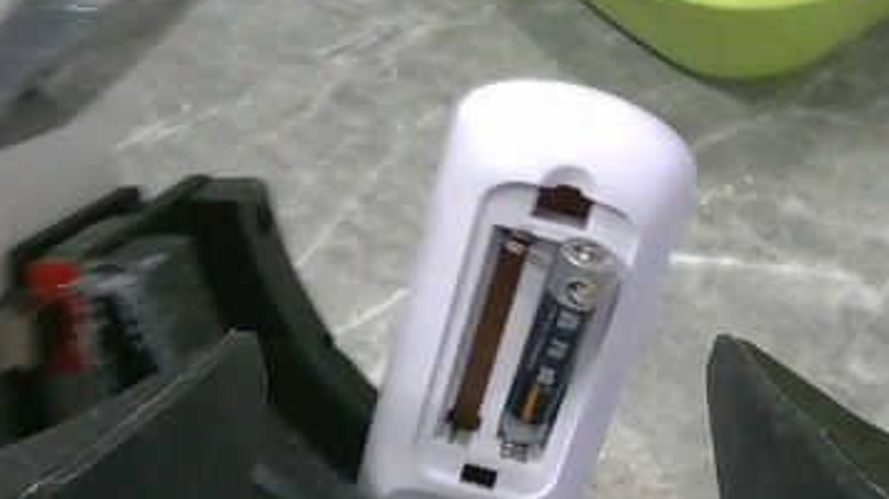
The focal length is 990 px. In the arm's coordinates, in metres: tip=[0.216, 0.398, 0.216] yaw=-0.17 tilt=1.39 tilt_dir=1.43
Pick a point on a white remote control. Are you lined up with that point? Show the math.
White remote control: pixel (535, 305)
Where the gripper would land if lowered vertically: (529, 448)
Offset right in the picture ≈ 0.005 m
Offset up in the picture ≈ 0.021 m
Picture right, in the arm's axes = (cos(yaw), sin(yaw)) = (cos(-0.17), sin(-0.17)) = (0.986, -0.169)
Picture up, in the arm's axes = (-sin(yaw), cos(yaw)) = (0.169, 0.986)
Move = offset right · picture right + offset up · picture up = 0.005 · (0.986, -0.169) + 0.021 · (0.169, 0.986) = (0.008, 0.020) m
New position = tip + move = (0.216, 0.398) + (0.008, 0.020) = (0.224, 0.418) m
Length of the move = √(0.008² + 0.020²) = 0.022 m
Lined up (within 0.02 m)? 0.022 ≥ 0.02, so no
